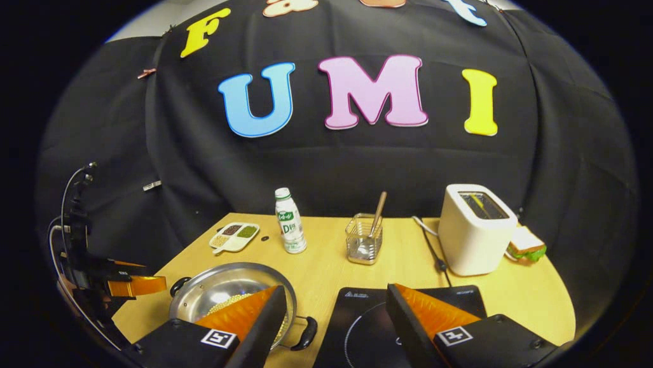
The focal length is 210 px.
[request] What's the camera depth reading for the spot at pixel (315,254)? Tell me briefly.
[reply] Roughly 53 cm from the viewpoint.
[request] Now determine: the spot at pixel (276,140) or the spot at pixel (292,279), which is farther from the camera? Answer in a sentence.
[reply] The spot at pixel (276,140), it's more distant.
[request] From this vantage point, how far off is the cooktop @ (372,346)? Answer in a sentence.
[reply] Its depth is about 20 cm.
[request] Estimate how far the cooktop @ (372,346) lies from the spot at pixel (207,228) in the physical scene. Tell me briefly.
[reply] Close to 97 cm.
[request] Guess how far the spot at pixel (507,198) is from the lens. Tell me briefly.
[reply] Approximately 66 cm.
